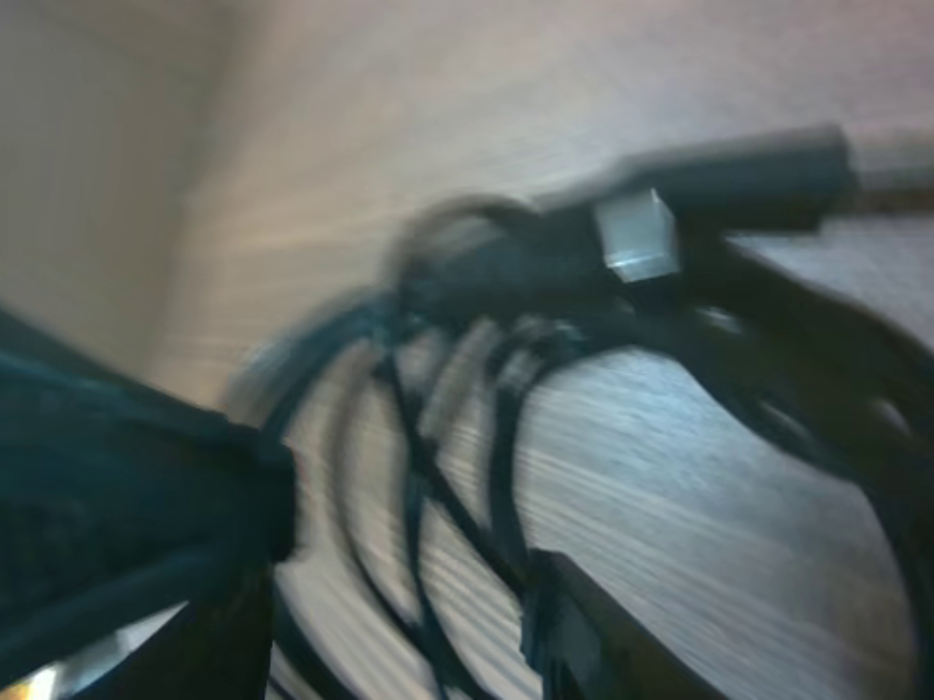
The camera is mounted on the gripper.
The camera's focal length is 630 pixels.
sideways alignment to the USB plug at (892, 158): 0.103 meters to the right.
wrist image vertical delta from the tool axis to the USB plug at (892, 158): 0.053 meters up.
